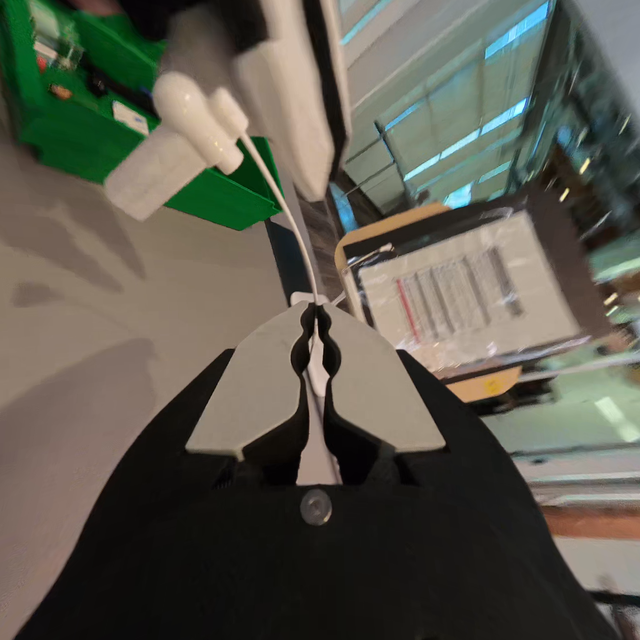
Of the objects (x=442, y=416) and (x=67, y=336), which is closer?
(x=442, y=416)

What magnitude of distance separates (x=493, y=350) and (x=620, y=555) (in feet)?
17.540

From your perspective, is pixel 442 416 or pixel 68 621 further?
pixel 442 416

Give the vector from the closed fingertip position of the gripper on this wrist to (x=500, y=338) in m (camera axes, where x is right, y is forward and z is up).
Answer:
(0.292, 0.287, -0.037)

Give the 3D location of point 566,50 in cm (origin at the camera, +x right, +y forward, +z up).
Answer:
(275.7, 300.7, 301.5)

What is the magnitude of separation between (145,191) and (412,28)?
12.058 feet

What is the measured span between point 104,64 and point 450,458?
1.832 feet

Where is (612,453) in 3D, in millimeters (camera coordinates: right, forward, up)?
(3188, 2923, -1457)

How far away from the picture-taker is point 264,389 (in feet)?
0.263

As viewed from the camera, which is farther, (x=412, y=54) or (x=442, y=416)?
(x=412, y=54)

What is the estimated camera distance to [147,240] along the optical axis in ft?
1.095

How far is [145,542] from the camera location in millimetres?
46

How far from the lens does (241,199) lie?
0.387 metres

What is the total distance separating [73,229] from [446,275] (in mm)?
502

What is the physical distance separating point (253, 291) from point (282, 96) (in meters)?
0.395

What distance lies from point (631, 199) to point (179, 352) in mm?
4738

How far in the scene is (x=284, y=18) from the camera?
0.253ft

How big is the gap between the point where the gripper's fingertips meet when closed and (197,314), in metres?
0.268

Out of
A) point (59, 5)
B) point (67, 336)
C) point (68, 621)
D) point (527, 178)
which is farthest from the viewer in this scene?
point (527, 178)

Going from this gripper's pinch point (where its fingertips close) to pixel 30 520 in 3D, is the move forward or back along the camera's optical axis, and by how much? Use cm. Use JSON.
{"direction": "forward", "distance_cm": 4.5}

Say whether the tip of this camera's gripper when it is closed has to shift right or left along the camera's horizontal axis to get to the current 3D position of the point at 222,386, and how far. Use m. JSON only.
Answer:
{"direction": "left", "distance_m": 0.028}

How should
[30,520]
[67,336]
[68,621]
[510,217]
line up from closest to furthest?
1. [68,621]
2. [30,520]
3. [67,336]
4. [510,217]

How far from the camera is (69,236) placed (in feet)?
0.872

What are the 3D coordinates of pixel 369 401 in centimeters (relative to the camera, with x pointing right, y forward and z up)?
(1.4, 7.6, -2.3)

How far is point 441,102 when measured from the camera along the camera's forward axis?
3.709 m

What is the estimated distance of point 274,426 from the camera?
6.9cm

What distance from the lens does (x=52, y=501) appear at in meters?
0.201
